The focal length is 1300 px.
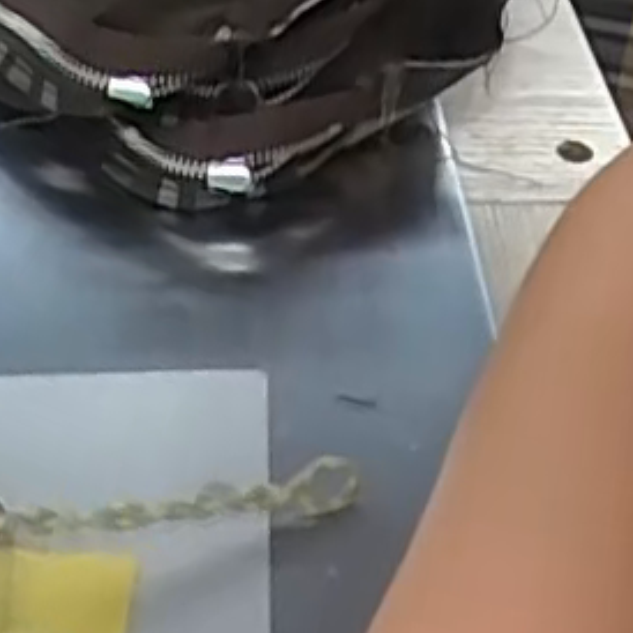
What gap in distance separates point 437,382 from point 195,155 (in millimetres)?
102

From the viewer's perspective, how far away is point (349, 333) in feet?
1.197

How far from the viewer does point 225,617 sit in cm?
29.7

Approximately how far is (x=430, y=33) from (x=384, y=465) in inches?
5.93

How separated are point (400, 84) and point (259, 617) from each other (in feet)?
0.592

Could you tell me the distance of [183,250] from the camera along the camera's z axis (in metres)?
0.407

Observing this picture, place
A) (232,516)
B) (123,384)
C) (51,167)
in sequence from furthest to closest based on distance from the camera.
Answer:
(51,167)
(123,384)
(232,516)

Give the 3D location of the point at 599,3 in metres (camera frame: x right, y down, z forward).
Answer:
(0.156, -0.173, 0.718)

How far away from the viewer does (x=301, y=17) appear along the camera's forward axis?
0.388 metres

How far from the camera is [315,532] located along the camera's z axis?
318mm

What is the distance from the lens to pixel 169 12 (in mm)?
424

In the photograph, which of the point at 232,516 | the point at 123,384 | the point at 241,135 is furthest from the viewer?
the point at 241,135

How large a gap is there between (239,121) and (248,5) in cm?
3.8

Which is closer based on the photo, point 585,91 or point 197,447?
point 197,447

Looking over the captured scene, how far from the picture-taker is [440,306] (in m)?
0.373

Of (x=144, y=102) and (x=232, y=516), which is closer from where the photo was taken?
(x=232, y=516)

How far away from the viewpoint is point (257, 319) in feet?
1.220

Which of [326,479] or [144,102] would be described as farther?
[144,102]

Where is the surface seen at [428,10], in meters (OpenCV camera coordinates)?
(0.036, -0.097, 0.408)

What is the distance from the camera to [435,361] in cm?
35.5

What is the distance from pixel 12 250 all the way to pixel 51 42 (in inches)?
2.60

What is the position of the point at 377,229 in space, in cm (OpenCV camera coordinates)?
(2.0, -2.8, 42.2)

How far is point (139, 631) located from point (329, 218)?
16.5 cm
